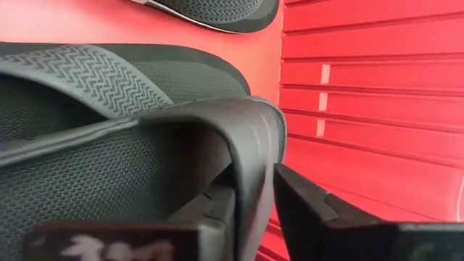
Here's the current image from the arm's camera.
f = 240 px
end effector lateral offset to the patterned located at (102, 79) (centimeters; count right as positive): -7
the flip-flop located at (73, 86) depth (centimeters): 9
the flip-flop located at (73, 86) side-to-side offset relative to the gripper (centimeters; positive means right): -7
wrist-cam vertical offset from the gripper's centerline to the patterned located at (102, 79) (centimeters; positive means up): +4
